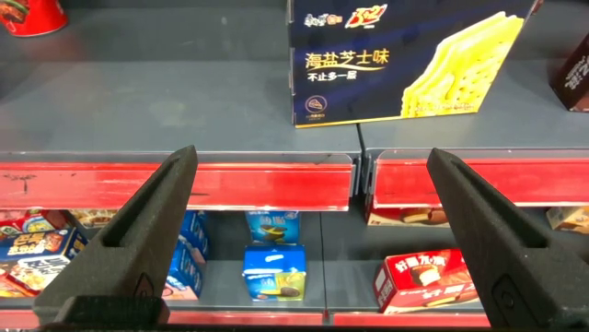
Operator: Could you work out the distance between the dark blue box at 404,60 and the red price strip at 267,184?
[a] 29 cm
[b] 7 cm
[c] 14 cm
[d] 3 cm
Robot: [c]
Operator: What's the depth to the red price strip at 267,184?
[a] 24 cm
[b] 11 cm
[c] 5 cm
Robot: [a]
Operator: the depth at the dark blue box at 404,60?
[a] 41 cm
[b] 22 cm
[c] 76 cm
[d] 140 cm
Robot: [b]
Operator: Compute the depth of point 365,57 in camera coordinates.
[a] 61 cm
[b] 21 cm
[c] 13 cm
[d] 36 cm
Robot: [b]
